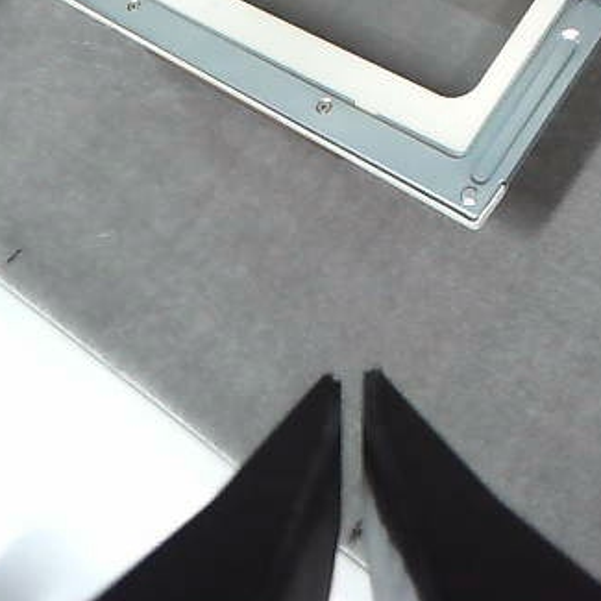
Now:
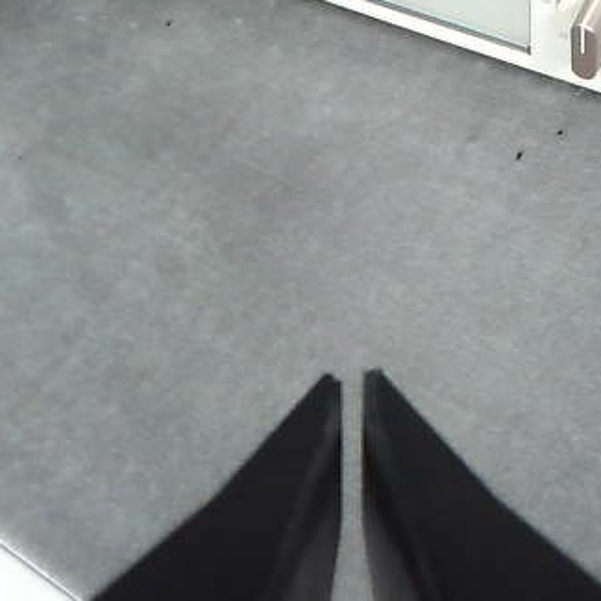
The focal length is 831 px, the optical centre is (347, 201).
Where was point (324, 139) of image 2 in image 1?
[458, 2]
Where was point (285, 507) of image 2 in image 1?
on the gripper
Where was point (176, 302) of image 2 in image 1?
[303, 168]
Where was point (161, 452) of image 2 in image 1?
[289, 313]
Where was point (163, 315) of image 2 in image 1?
[290, 181]
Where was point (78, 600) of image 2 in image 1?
[211, 444]
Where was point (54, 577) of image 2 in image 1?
[187, 422]
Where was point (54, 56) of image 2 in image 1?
out of view
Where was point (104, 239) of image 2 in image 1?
[232, 105]
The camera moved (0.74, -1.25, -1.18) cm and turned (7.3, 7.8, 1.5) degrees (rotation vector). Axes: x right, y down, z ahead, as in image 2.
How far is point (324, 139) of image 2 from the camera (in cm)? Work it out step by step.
Match in image 1: (458, 2)
Lens distortion: small
Without the rotation = (458, 2) rotated by (-7.3, -7.8, -1.5) degrees = (339, 111)
Shift in y = 111 - 139 = -28 px
Pixels from centre = 111 - 201 = -90 px
Depth = (focal length · move down - pixels from centre · move ahead) / shift = (831 · (-1.25) - (-90) · (-1.18)) / (-28) = (-1038.75 - 106.2) / (-28) = -1144.95 / (-28) = 40.9 cm
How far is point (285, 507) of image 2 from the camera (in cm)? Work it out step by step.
Match in image 1: it moves with the camera, so can't triangulate
Depth ≈ 8.3 cm
